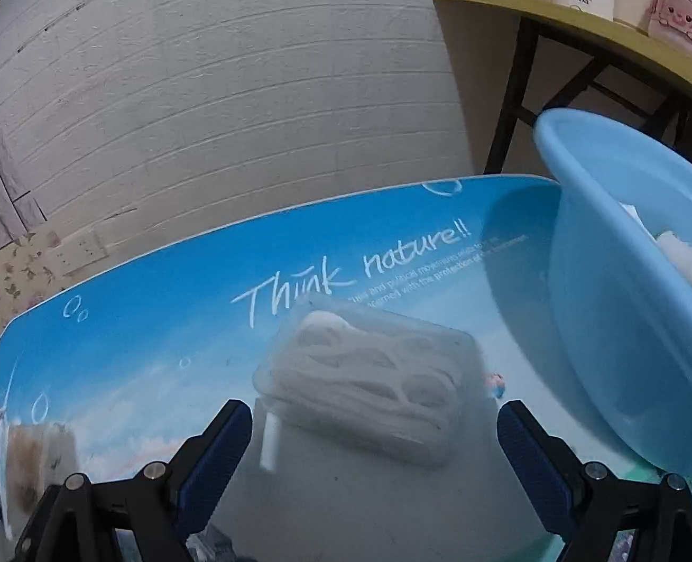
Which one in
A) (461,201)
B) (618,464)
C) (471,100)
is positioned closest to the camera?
(618,464)

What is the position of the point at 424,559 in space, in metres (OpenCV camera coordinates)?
(0.027, 0.102, 0.083)

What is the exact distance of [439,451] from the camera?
111 mm

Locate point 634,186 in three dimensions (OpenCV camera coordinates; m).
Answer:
(0.211, -0.079, 0.161)

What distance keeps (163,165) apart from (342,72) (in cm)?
39.7

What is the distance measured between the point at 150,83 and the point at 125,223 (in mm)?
320

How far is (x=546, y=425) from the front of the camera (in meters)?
0.11

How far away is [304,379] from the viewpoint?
11.9 cm

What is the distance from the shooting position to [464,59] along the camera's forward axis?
1.834 ft

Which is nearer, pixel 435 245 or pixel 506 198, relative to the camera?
pixel 435 245

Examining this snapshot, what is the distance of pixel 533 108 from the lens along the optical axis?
0.56 metres

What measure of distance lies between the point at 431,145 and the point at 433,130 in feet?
0.14

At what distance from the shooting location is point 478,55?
554mm

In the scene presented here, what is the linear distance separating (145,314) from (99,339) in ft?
0.13

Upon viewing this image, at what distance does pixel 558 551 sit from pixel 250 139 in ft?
2.32

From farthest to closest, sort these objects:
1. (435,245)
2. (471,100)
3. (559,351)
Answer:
(471,100) → (435,245) → (559,351)

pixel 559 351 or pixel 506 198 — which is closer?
pixel 559 351

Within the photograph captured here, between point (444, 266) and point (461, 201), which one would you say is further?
point (461, 201)

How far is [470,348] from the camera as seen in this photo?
0.476 ft

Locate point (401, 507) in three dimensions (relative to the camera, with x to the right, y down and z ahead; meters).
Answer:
(0.019, 0.085, 0.099)

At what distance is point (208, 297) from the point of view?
17.4 cm

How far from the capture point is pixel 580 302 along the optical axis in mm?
110

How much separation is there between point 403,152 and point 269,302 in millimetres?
660
